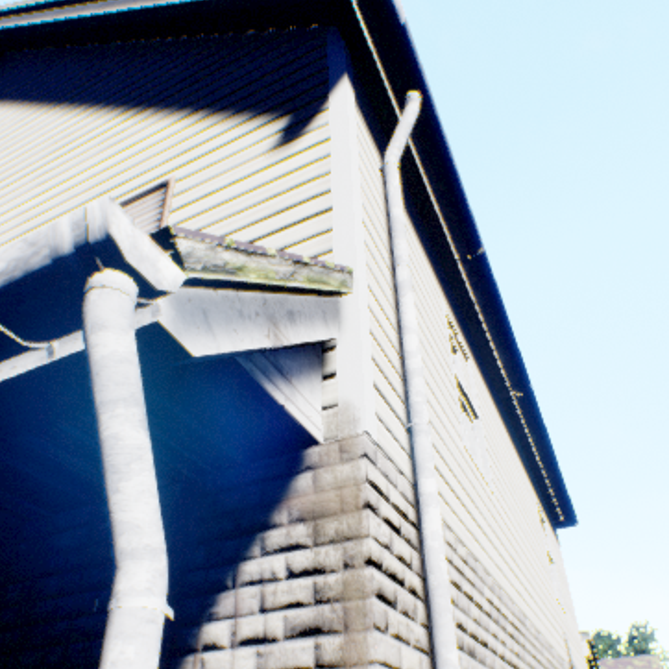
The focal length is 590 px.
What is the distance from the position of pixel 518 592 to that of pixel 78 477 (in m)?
4.10

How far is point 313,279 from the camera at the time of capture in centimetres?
252

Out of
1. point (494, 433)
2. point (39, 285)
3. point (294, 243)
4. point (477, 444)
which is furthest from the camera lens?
point (494, 433)

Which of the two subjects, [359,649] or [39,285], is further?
[359,649]

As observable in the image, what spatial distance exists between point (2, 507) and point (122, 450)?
227cm

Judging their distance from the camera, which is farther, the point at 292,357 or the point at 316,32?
the point at 316,32

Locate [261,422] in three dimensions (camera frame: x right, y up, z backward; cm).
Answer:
(-30, -37, -242)

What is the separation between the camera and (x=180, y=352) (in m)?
1.66

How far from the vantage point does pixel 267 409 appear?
235 cm

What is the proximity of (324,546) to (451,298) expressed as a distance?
4.46 metres

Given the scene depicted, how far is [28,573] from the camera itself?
9.53 feet

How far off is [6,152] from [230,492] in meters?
5.72

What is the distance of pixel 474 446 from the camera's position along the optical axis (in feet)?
18.3

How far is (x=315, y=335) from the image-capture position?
2.60 meters

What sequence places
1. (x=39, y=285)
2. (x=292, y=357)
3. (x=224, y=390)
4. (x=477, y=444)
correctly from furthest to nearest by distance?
1. (x=477, y=444)
2. (x=292, y=357)
3. (x=224, y=390)
4. (x=39, y=285)

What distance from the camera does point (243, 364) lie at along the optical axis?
2.14 metres

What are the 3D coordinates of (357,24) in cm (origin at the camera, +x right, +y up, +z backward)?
(16, 211, -454)

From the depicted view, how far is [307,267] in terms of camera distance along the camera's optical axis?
251 centimetres

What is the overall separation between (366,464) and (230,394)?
636mm

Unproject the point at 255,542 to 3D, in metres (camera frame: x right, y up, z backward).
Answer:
(-0.34, -0.89, -2.41)

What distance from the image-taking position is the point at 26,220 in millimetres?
5466

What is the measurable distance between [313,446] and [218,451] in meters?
0.42

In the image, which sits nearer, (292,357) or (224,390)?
(224,390)
